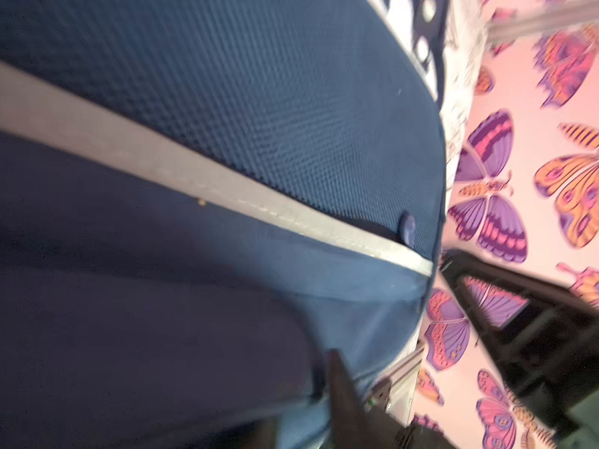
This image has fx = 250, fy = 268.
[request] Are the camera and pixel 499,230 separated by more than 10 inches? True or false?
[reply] true
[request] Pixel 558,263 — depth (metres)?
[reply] roughly 0.487 metres
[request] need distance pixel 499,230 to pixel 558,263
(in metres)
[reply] roughly 0.111 metres
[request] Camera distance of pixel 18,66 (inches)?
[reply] roughly 1.7 inches
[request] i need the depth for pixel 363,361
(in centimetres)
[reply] roughly 12.2 centimetres
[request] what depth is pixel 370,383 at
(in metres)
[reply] roughly 0.129 metres
